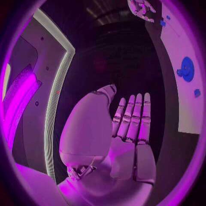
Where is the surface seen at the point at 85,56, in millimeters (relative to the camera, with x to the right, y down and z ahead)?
(-389, -778, 1048)

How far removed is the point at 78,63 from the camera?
107.2 centimetres

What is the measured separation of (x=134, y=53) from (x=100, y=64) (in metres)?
0.570

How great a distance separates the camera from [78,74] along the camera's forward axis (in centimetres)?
97.9

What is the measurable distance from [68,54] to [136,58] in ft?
5.123

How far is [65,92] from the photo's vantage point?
983 millimetres

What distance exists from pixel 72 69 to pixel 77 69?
18.5 centimetres

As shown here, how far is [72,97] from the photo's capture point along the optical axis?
0.877 meters

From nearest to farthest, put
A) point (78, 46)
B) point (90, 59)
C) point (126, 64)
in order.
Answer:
1. point (126, 64)
2. point (90, 59)
3. point (78, 46)

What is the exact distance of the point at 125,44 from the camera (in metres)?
0.787

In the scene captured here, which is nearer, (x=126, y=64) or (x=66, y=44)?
(x=126, y=64)

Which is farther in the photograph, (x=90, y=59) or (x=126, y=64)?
(x=90, y=59)

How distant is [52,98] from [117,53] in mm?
1410

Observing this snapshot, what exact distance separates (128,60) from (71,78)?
107.3 centimetres

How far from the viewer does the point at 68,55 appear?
45.34 inches

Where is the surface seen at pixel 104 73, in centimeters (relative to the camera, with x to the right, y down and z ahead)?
(0.6, -33.0, 78.1)

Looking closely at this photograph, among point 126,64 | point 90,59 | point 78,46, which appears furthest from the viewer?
point 78,46

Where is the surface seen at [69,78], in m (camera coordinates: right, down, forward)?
(-0.711, -0.402, 1.045)

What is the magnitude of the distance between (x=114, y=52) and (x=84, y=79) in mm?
612

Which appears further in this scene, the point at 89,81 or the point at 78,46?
the point at 78,46

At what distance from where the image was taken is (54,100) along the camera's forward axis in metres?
0.945

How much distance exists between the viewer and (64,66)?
109.4 centimetres

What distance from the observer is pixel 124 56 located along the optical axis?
29.21 inches
